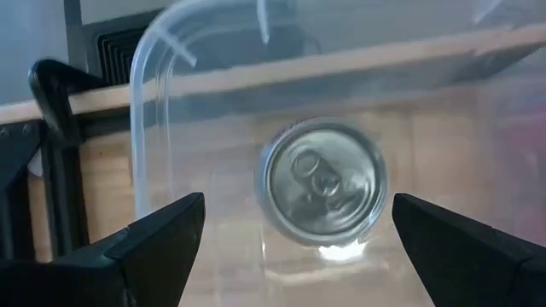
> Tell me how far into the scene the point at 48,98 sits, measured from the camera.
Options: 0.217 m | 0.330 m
0.217 m
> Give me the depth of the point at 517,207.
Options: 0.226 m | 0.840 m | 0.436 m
0.226 m
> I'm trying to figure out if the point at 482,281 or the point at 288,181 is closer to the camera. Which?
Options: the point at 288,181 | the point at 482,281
the point at 482,281
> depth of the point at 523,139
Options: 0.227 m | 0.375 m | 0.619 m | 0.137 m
0.227 m
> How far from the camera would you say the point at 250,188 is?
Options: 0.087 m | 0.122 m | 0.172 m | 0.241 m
0.241 m
